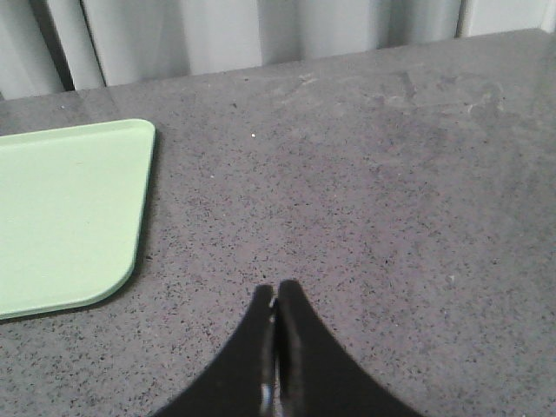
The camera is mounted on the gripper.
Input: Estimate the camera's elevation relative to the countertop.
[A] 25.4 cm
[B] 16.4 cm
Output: [A] 25.4 cm
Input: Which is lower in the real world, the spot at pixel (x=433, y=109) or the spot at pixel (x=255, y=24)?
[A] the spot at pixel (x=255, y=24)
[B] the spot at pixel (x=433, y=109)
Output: [B] the spot at pixel (x=433, y=109)
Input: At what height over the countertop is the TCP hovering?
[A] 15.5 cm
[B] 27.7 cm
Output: [A] 15.5 cm
